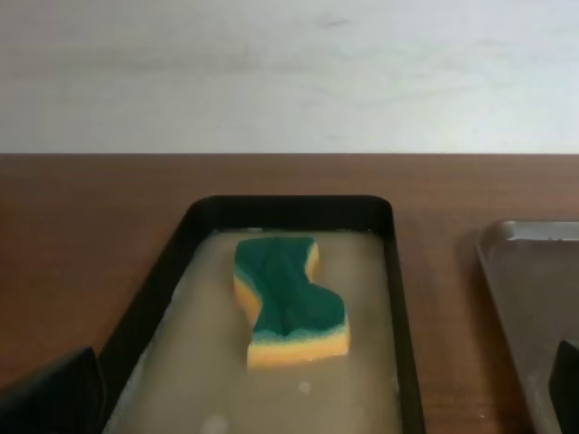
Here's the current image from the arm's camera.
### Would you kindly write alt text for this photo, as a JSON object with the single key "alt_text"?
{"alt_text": "A sponge lying in a dark-rimmed tray on a brown surface, with part of a metal tray to the right and a pale background behind."}

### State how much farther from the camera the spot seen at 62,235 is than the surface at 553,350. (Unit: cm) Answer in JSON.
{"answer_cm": 18.9}

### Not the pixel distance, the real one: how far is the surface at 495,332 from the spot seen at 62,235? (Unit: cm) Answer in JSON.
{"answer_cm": 42.3}

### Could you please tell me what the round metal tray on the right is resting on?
The metal tray on the right actually has straight sides rather than being round, and it rests on a brown wooden surface.

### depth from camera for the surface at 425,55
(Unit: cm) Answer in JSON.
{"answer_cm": 54.1}

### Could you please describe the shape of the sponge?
The sponge has a curved shape that narrows at the middle and widens at both ends, a bit like an hourglass.

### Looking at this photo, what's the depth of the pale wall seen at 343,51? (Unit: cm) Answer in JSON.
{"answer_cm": 55.4}

